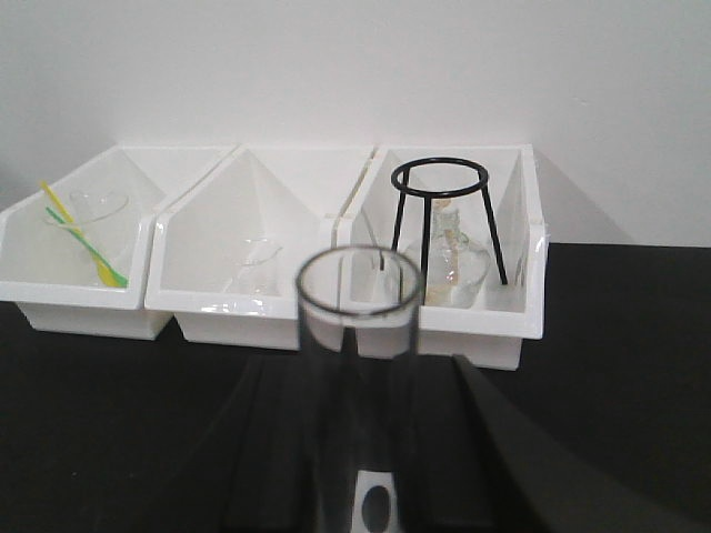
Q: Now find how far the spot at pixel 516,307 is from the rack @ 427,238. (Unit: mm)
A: 92mm
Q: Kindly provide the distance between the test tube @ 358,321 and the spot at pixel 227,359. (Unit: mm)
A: 403mm
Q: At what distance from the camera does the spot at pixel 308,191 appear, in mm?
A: 617mm
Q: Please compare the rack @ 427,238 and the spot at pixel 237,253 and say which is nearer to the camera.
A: the rack @ 427,238
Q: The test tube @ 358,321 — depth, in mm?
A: 90mm
